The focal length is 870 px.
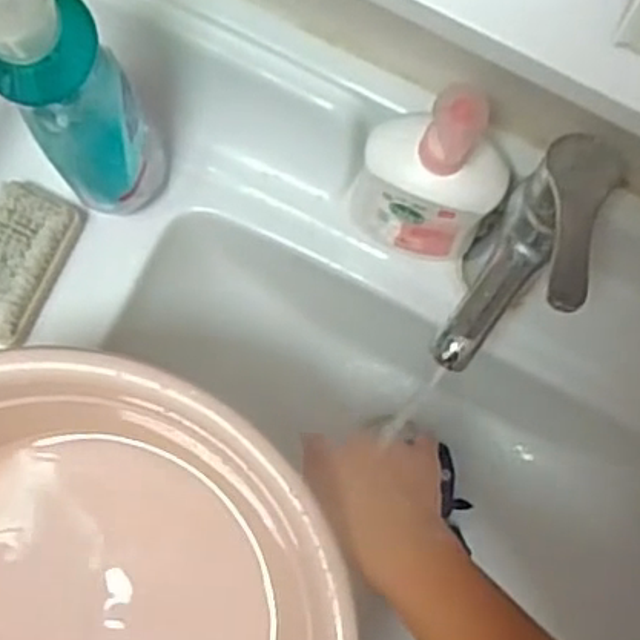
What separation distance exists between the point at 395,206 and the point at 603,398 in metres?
0.244

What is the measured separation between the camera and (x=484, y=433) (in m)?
0.792

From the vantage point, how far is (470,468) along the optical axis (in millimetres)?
792

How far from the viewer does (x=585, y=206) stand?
510 millimetres

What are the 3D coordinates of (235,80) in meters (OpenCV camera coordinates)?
(-0.064, -0.175, 0.683)

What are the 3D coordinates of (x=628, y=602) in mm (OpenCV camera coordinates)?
(252, 232, 697)

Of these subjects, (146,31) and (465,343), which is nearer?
(465,343)

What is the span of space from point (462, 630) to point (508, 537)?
30.3 centimetres

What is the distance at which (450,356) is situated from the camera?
563mm

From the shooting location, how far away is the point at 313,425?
2.597ft

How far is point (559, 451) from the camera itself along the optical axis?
0.759 m

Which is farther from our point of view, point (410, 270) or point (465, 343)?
point (410, 270)

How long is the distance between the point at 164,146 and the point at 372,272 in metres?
0.190

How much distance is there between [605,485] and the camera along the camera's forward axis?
0.734 m

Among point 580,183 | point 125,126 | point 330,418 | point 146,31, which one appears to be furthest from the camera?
point 330,418

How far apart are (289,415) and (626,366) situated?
0.940 ft

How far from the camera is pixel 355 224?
704 millimetres

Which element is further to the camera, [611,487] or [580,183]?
[611,487]

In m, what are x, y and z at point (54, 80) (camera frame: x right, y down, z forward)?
(-0.148, -0.129, 0.499)

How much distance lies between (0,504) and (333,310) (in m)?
0.335

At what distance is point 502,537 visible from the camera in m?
0.765

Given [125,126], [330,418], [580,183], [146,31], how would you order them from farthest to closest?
[330,418] > [146,31] > [125,126] > [580,183]

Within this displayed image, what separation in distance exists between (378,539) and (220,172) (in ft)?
1.079
